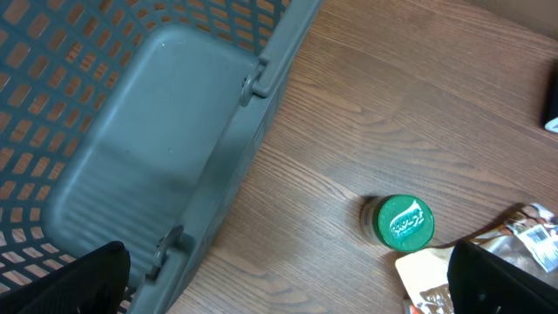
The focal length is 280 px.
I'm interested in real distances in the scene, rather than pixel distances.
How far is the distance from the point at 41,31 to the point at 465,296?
404 millimetres

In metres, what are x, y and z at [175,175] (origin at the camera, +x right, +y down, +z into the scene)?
(-0.153, 0.026, 0.415)

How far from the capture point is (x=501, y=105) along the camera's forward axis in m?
0.435

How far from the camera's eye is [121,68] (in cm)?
42.1

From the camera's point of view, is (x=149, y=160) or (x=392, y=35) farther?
(x=392, y=35)

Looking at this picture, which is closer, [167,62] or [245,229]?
[245,229]

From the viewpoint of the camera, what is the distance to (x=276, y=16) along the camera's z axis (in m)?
0.314

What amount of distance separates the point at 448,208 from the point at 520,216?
9.9 cm

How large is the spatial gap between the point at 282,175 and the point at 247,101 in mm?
275

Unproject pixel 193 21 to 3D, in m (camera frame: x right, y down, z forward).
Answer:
(-0.131, -0.207, 0.428)

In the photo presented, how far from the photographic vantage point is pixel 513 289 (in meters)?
0.068

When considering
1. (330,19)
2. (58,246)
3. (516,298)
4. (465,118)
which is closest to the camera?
(516,298)

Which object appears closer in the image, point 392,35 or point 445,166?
point 445,166

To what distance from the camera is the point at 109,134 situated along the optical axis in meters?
0.426

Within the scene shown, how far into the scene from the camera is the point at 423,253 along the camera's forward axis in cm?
38.3

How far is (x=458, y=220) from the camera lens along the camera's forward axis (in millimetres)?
406

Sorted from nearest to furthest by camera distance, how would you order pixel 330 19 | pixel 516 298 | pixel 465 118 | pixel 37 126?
pixel 516 298, pixel 37 126, pixel 465 118, pixel 330 19

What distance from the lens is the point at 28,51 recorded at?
288 millimetres

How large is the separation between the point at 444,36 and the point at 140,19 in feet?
1.556

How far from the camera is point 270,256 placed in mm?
403

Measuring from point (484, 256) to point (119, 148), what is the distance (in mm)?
457

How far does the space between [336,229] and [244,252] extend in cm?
13.6

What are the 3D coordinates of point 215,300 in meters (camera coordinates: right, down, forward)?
(-0.090, 0.200, 0.395)
